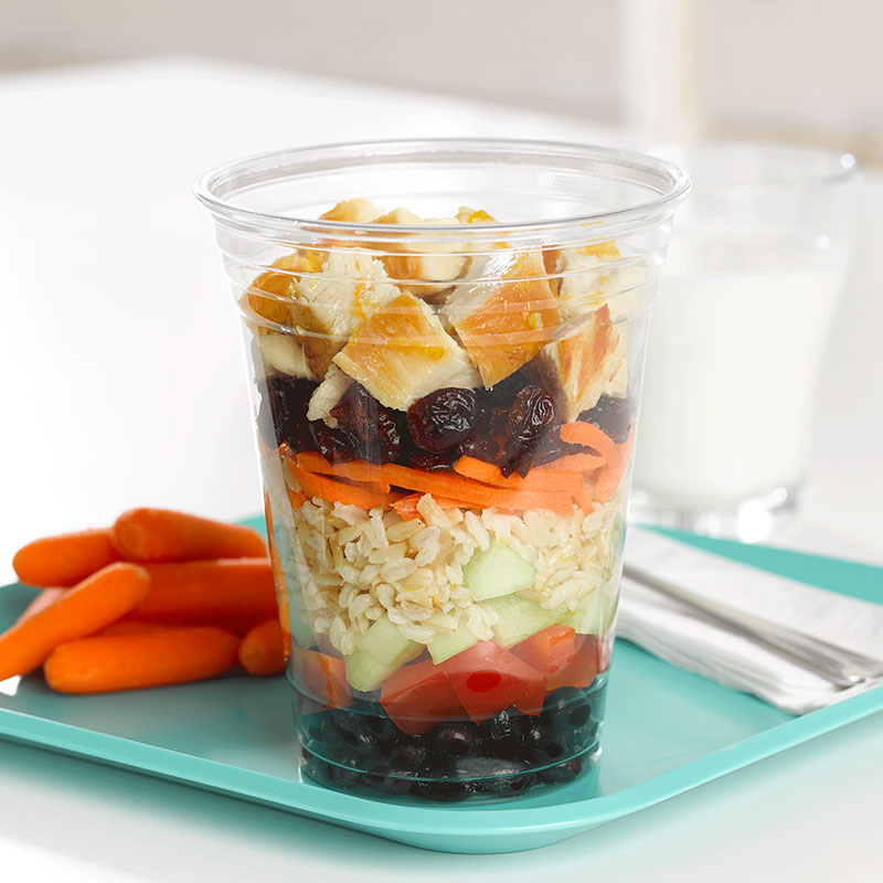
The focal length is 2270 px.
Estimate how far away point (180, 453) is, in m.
0.752
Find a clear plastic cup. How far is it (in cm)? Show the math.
Pixel: (444, 440)
Edge pixels: (444, 140), (448, 798)
Size in the image = sqrt((448 - 444)**2 + (798 - 140)**2) = 658 px
Real size ~ 12.3 cm
Distance = focal length * real size / size in the image = 2270 * 12.3 / 658 = 42.4 cm
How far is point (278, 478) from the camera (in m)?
0.437
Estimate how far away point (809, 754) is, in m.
0.466
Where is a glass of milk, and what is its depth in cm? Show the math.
Pixel: (742, 336)
Edge pixels: (702, 531), (778, 147)
Size in the image = sqrt((778 - 702)**2 + (531 - 147)**2) = 391 px
Real size ~ 10.9 cm
Distance = focal length * real size / size in the image = 2270 * 10.9 / 391 = 63.3 cm
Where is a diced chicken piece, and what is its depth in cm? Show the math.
Pixel: (405, 354)
Edge pixels: (346, 346), (474, 366)
Size in the image = sqrt((474 - 346)**2 + (366 - 346)**2) = 130 px
Real size ~ 2.3 cm
Distance = focal length * real size / size in the image = 2270 * 2.3 / 130 = 40.2 cm
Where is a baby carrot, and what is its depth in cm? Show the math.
Pixel: (140, 659)
Edge pixels: (43, 670), (237, 646)
Size in the image = sqrt((237 - 43)**2 + (670 - 646)**2) = 195 px
Real size ~ 4.3 cm
Distance = focal length * real size / size in the image = 2270 * 4.3 / 195 = 50.1 cm
